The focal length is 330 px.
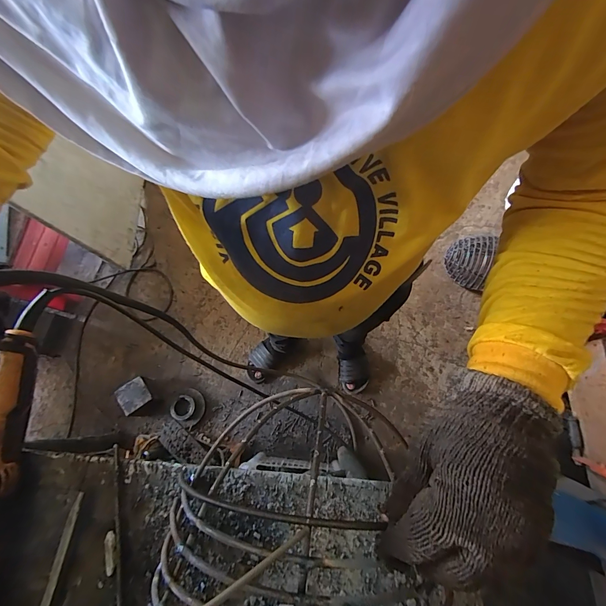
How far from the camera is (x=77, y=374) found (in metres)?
1.23

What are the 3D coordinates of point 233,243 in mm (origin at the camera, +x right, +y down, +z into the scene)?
(-58, -49, 281)

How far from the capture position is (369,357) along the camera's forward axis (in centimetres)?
123.4

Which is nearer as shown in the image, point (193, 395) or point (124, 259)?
point (193, 395)

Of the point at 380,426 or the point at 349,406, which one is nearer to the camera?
the point at 349,406

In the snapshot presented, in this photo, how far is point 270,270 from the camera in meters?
0.29

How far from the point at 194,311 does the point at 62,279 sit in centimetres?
99.9

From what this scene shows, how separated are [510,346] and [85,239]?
1.32 meters

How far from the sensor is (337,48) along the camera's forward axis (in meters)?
0.15

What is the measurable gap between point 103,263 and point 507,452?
156.5cm

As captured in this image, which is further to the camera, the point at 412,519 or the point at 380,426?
the point at 380,426

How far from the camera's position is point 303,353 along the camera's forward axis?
49.60 inches

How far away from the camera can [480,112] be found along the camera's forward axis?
0.17m

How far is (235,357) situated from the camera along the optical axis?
1257mm

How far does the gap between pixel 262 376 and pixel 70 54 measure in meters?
1.09

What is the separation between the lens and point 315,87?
167mm

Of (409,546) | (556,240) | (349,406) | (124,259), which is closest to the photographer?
(409,546)

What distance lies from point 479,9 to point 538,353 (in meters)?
0.20

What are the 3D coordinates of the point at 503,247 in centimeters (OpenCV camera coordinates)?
(17.7, -4.8, 29.0)

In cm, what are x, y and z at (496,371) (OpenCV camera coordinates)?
(13.6, 4.9, 22.8)

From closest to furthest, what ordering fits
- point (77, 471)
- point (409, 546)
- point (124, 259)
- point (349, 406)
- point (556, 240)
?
point (409, 546), point (556, 240), point (349, 406), point (77, 471), point (124, 259)

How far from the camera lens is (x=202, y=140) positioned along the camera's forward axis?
212 mm

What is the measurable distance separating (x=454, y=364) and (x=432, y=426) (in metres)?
1.11
